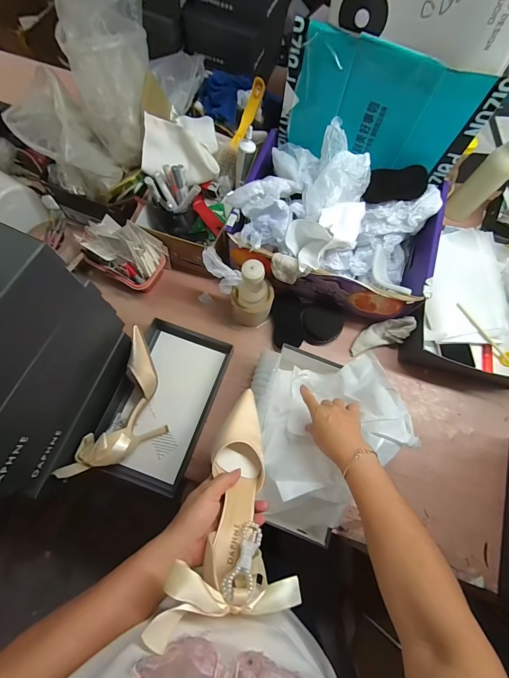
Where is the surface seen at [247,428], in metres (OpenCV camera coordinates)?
(-0.010, 0.128, 0.446)

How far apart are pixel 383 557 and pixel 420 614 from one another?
5.4 cm

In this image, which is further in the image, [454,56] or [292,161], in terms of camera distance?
[292,161]

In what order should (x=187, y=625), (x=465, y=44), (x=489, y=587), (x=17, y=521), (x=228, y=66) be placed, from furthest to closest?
(x=17, y=521) → (x=228, y=66) → (x=489, y=587) → (x=465, y=44) → (x=187, y=625)

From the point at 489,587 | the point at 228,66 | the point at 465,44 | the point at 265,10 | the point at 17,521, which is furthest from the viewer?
the point at 17,521

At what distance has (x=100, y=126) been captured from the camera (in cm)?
62.2

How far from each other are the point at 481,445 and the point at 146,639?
66.6 cm

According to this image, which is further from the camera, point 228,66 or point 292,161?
point 228,66

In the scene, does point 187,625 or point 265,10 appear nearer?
point 187,625

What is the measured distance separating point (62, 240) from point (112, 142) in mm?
244

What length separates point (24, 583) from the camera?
107.1 centimetres

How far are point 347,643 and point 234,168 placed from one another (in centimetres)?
136.5

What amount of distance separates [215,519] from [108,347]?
349mm

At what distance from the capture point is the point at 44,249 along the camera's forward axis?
0.31 m

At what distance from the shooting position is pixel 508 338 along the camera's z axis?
0.69 meters

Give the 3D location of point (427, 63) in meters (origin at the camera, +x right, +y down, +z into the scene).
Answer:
(0.266, -0.424, 0.479)

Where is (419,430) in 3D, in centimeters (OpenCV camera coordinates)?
(34.2, 18.9, 64.5)

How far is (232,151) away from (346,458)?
676mm

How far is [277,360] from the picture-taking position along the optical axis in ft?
1.89

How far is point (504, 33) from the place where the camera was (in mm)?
428

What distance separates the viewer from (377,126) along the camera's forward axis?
58.4 centimetres

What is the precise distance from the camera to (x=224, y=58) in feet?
2.73

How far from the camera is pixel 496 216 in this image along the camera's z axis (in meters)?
0.75
